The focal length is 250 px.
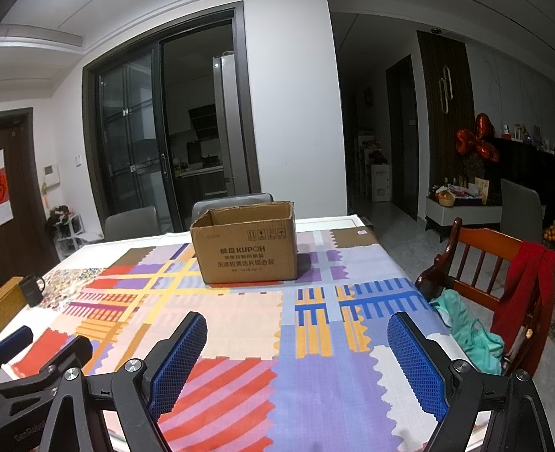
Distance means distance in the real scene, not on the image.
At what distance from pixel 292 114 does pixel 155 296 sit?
1.359 meters

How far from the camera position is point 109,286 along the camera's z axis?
61.6 cm

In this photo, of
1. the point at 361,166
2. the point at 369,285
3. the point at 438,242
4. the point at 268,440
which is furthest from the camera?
the point at 361,166

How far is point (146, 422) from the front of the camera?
0.143ft

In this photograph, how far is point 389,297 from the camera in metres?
0.436

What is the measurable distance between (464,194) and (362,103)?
260.4 cm

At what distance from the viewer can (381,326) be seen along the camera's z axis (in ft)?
1.205

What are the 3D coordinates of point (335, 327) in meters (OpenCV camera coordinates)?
(0.096, 0.171, 0.388)

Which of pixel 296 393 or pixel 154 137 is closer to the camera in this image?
pixel 296 393

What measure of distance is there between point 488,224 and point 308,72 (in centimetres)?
234.2

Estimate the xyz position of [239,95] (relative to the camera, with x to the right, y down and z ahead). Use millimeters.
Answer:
(-274, -893, 1517)

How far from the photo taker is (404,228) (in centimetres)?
251.4

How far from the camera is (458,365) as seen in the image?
60mm

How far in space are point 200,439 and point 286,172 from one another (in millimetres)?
1551

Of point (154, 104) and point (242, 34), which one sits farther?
point (154, 104)

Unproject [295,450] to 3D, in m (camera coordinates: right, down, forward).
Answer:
(0.014, 0.249, 0.191)

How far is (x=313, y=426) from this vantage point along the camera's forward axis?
22.1 cm

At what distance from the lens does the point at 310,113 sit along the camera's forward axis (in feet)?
4.859

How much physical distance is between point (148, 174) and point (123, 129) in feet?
1.583

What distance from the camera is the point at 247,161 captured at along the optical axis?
161.9 centimetres

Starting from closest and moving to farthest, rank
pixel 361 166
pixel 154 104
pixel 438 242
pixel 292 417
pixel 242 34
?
pixel 292 417 → pixel 242 34 → pixel 154 104 → pixel 438 242 → pixel 361 166

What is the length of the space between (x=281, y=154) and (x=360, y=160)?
254.1 centimetres
